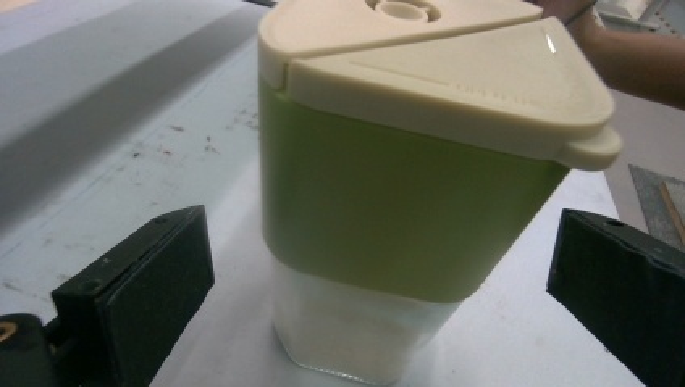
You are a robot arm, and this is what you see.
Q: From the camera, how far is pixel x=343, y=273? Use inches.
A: approx. 3.2 inches
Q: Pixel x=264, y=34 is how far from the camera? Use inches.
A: approx. 2.1 inches
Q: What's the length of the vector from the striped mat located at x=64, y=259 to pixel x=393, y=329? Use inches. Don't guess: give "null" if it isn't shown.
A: null
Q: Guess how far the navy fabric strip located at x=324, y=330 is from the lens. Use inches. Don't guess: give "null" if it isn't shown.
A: null
